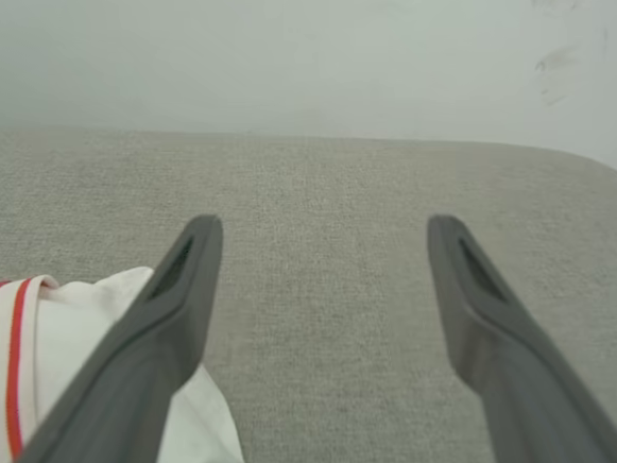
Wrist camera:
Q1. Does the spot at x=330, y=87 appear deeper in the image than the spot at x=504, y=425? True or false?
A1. True

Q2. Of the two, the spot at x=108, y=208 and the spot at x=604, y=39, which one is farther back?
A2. The spot at x=604, y=39

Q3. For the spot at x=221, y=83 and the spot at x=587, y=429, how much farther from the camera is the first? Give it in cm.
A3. 51.2 centimetres

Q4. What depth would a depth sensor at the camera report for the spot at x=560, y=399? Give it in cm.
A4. 6.9 centimetres

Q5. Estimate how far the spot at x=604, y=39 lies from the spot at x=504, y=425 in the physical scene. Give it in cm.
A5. 65.1 centimetres

